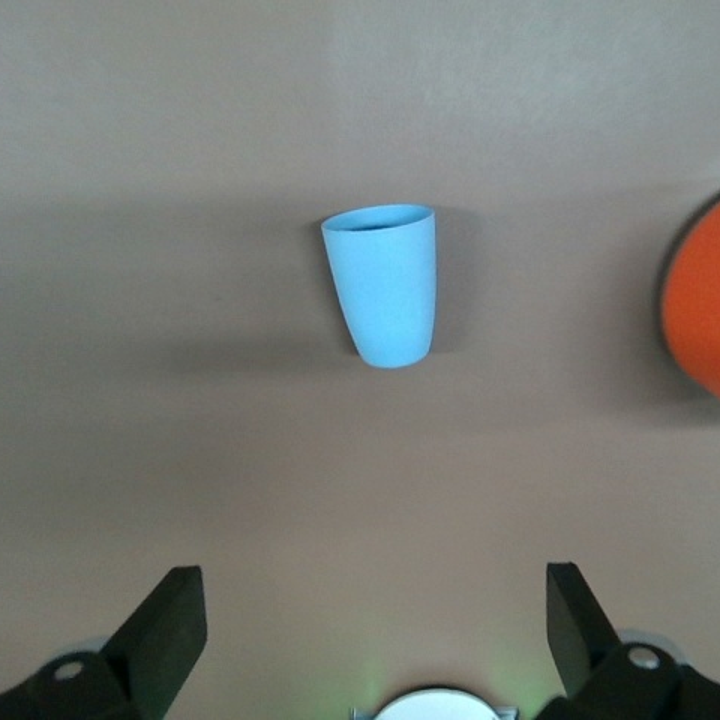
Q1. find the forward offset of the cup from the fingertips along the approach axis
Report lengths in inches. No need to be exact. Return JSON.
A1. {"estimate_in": 9}

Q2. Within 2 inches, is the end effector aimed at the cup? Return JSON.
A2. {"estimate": false}

